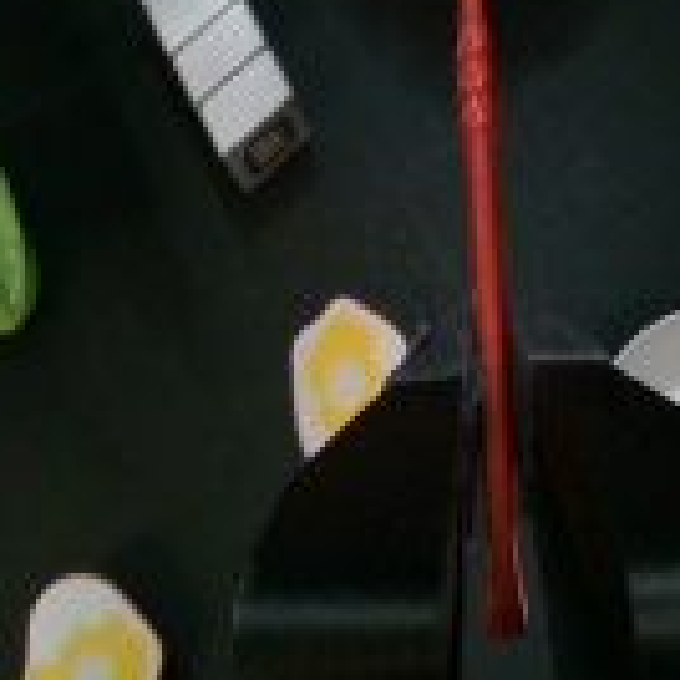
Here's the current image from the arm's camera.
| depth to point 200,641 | 0.350 meters |
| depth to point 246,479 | 0.356 meters |
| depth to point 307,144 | 0.374 meters |
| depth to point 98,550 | 0.365 meters |
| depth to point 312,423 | 0.328 meters |
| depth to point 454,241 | 0.352 meters |
